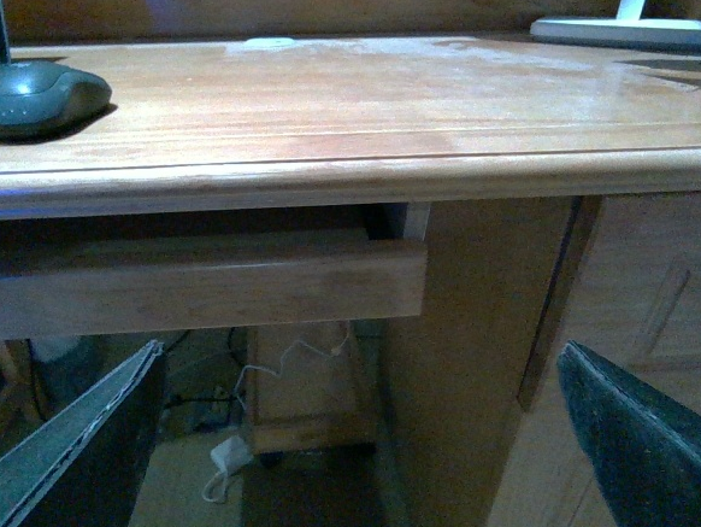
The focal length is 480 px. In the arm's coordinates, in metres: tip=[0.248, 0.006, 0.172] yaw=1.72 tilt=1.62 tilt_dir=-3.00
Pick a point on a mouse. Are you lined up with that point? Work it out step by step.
Mouse: at (37, 98)
Spot straight below the gripper: (356, 419)
Error right in the picture ≈ -0.170 m
Error up in the picture ≈ 0.207 m
Picture right, in the arm's axes = (cos(yaw), sin(yaw)) = (cos(1.72), sin(1.72)) = (-0.149, 0.989)
Picture up, in the arm's axes = (-sin(yaw), cos(yaw)) = (-0.989, -0.149)
Move = error right × picture right + error up × picture up = -0.170 × (-0.149, 0.989) + 0.207 × (-0.989, -0.149) = (-0.179, -0.199) m
New position = tip + move = (0.248, 0.006) + (-0.179, -0.199) = (0.069, -0.193) m
Length of the move = √((-0.179)² + (-0.199)²) = 0.268 m
Lined up (within 0.02 m)? 0.268 ≥ 0.02, so no
